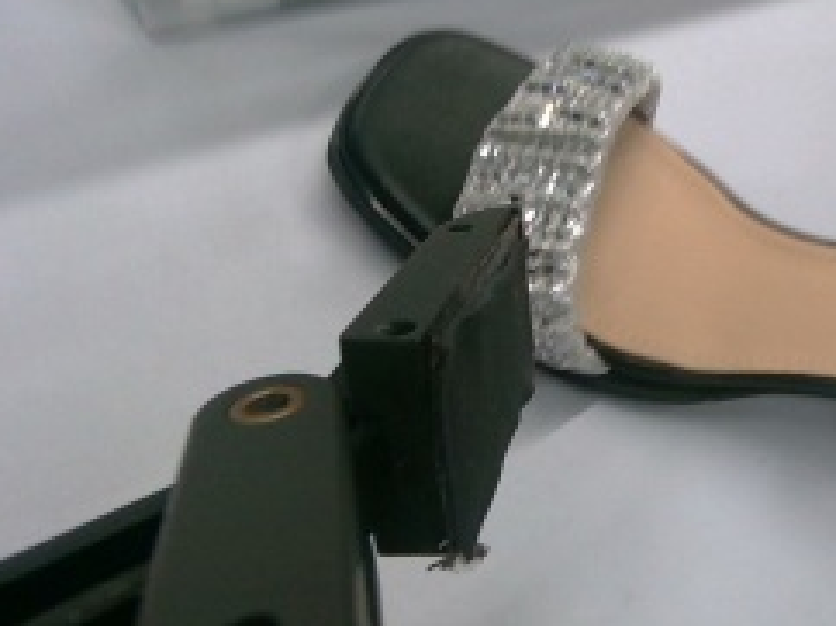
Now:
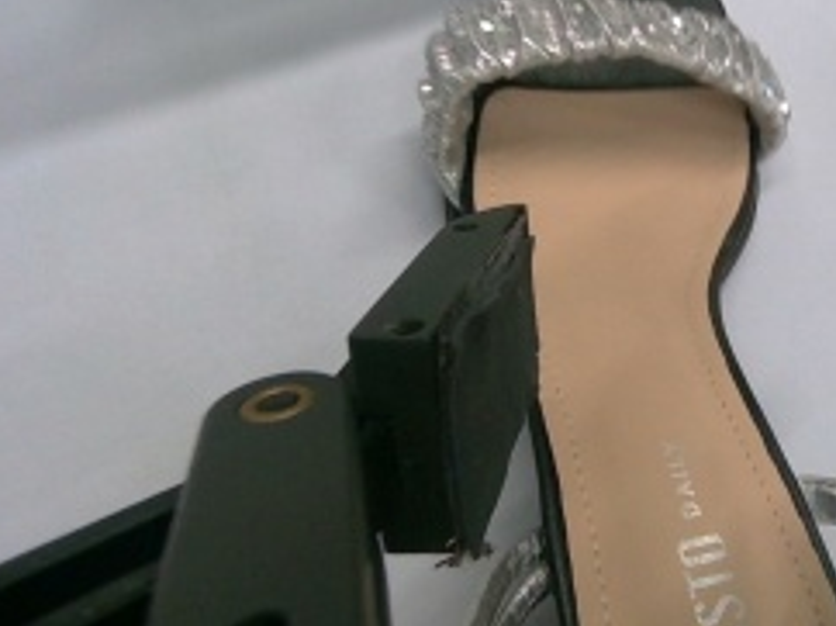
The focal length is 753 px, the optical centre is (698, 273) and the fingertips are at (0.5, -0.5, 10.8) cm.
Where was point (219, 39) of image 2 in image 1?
[233, 99]
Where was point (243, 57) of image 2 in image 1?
[256, 115]
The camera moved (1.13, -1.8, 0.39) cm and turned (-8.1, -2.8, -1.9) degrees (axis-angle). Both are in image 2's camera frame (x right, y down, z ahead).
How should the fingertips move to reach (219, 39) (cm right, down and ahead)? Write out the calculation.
Match in image 1: (233, 99)
Lens distortion: small
Without the rotation = (233, 99) rotated by (8.1, 2.8, 1.9) degrees = (271, -26)
Disparity in y = -26 − 39 = -65 px
Pixels from centre = -26 − 273 = -299 px
Depth = (focal length × move down − pixels from centre × move ahead) ÷ disparity = (753 × (-1.8) − (-299) × 0.39) ÷ (-65) = (-1355.4 − (-116.61)) ÷ (-65) = -1238.79 ÷ (-65) = 19.1 cm
Right of the camera ≈ -12.3 cm
Down from the camera ≈ -6.0 cm
Offset = (right, down, depth) − fingertips = (-12.3, -6.0, 19.1) − (0.5, -0.5, 10.8) = (-12.8, -5.5, 8.3) cm
Would closing now pinch that exact spot? no
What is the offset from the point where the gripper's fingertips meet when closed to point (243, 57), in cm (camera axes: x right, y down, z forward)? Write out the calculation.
Match in image 1: (256, 115)
Lens distortion: small
Without the rotation = (256, 115) rotated by (8.1, 2.8, 1.9) degrees = (294, -9)
Disparity in y = -9 − 57 = -66 px
Pixels from centre = -9 − 273 = -282 px
Depth = (focal length × move down − pixels from centre × move ahead) ÷ disparity = (753 × (-1.8) − (-282) × 0.39) ÷ (-66) = (-1355.4 − (-109.98)) ÷ (-66) = -1245.42 ÷ (-66) = 18.9 cm
Right of the camera = (x − centre x) × depth ÷ focal length = (243 − 698) × 18.9 ÷ 753 = -11.4 cm
Down from the camera = (y − centre y) × depth ÷ focal length = (57 − 273) × 18.9 ÷ 753 = -5.4 cm
Offset = (right, down, depth) − fingertips = (-11.4, -5.4, 18.9) − (0.5, -0.5, 10.8) = (-11.9, -4.9, 8.1) cm
Would closing now pinch that exact spot? no
